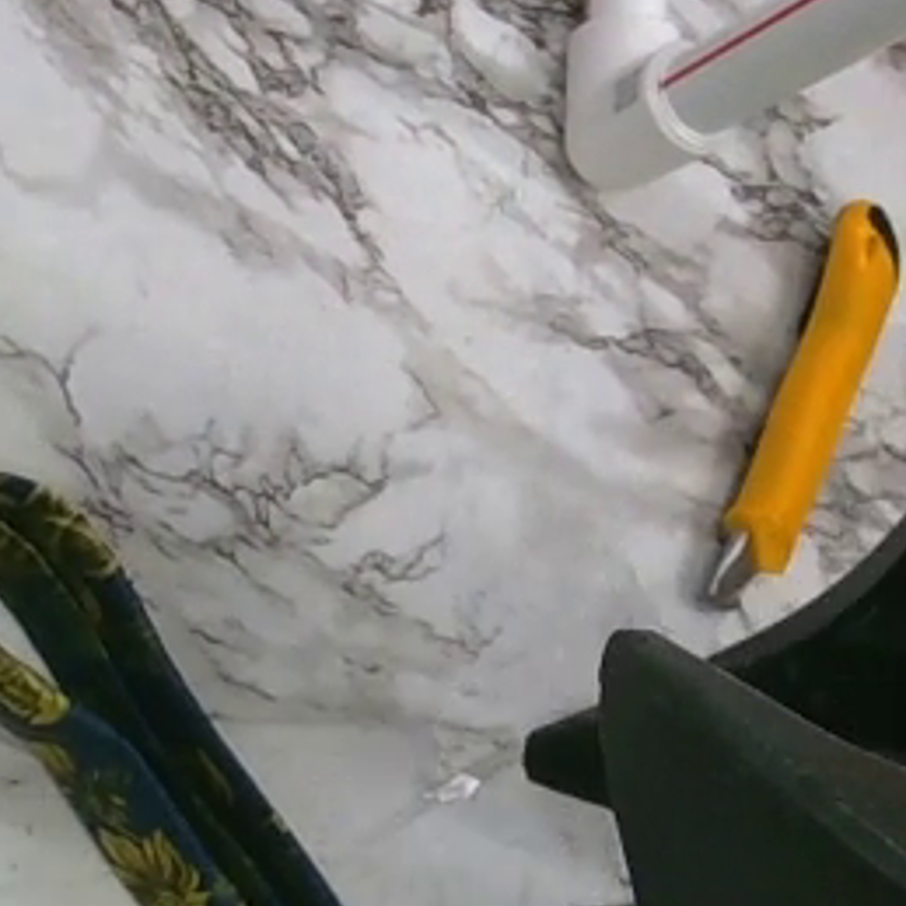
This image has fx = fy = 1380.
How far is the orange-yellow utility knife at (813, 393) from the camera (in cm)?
45.7
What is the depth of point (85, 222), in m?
0.358
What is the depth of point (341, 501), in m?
0.379
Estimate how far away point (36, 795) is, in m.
0.335
